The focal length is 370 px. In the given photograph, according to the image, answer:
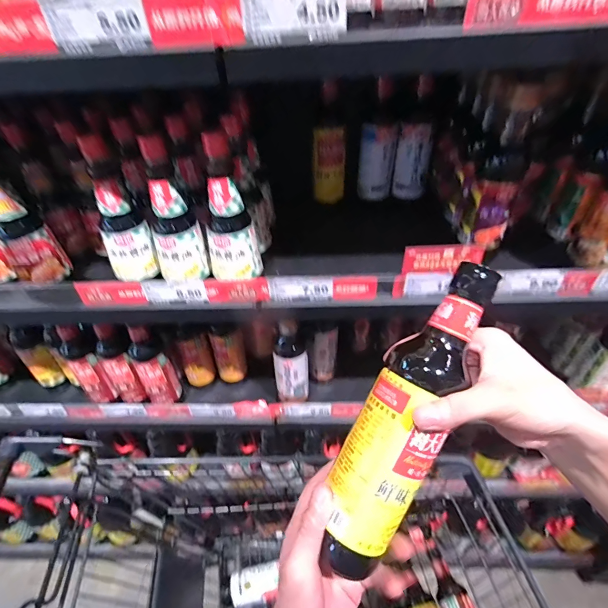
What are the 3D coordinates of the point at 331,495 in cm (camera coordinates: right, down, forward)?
(2.0, 14.3, 26.7)

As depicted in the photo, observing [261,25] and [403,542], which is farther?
[261,25]

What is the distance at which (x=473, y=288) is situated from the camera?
0.879ft

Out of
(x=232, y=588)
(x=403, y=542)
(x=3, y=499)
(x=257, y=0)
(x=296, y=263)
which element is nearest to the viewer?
(x=403, y=542)

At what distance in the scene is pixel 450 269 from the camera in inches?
19.38

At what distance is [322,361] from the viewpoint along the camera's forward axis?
28.58 inches

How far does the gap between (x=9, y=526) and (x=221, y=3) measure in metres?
1.473

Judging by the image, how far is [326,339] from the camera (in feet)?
2.271

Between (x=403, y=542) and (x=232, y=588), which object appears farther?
(x=232, y=588)

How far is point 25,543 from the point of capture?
114.6 centimetres

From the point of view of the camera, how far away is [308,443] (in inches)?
32.06

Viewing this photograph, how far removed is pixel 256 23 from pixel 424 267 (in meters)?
0.325

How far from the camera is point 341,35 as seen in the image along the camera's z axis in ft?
1.106

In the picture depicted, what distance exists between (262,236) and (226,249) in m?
0.096

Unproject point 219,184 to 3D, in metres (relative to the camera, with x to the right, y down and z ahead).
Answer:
(-0.104, -0.146, 0.451)

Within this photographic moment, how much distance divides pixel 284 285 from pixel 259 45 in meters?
0.269

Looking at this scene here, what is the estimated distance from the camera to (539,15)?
12.95 inches

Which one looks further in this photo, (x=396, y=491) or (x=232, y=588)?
(x=232, y=588)

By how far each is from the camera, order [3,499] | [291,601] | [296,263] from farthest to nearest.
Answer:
1. [3,499]
2. [296,263]
3. [291,601]

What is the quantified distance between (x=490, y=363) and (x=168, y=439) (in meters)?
0.799

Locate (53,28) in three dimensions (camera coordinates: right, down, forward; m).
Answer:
(-0.223, -0.244, 0.326)

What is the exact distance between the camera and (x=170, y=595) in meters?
0.649

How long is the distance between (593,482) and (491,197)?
0.358m
